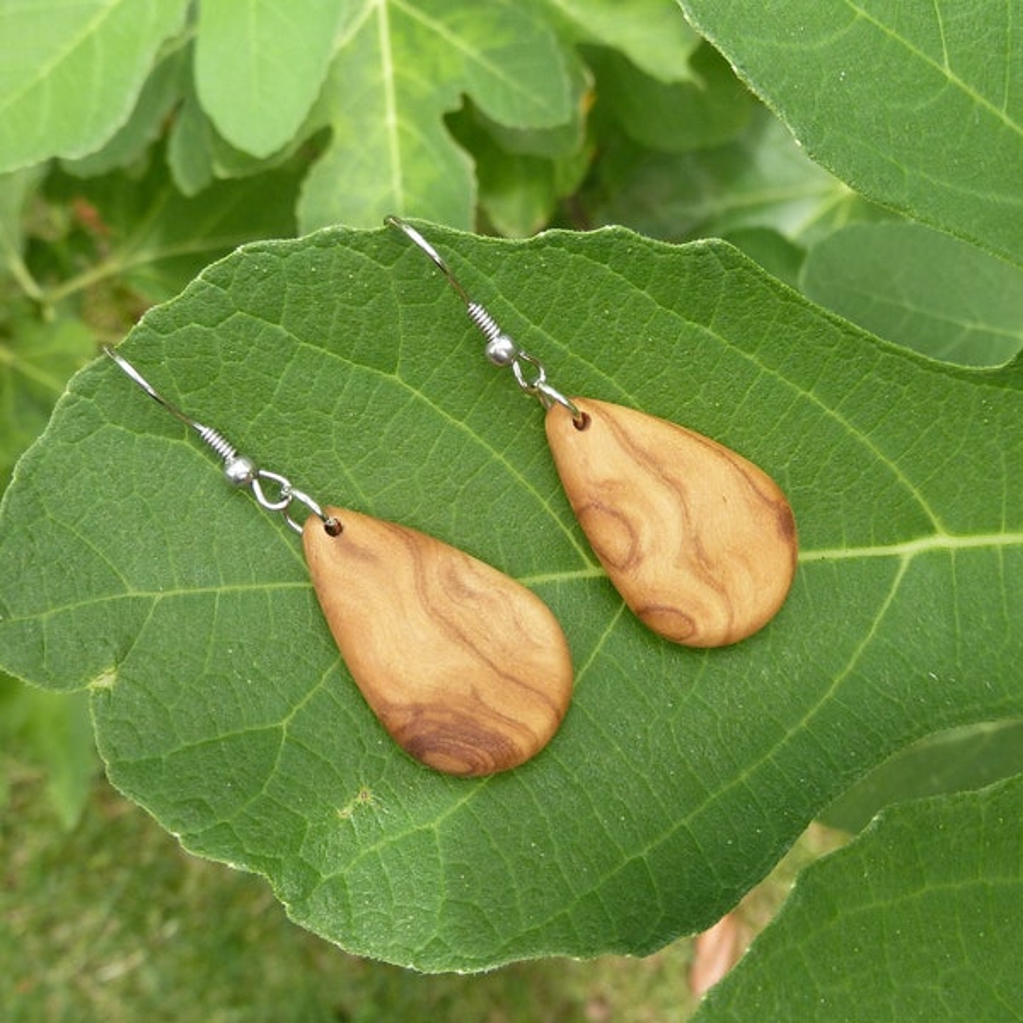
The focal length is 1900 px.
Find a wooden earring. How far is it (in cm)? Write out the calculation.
Pixel: (420, 628)
Edge pixels: (106, 348), (546, 744)
Apparent span = √((546 - 106)² + (744 - 348)²) = 592 px
Physical span ≈ 5.5 cm
Distance = focal length · physical span / apparent span = 1900 · 5.5 / 592 = 17.7 cm
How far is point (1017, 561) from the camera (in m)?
0.182
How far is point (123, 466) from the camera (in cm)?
17.4
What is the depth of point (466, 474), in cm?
18.0
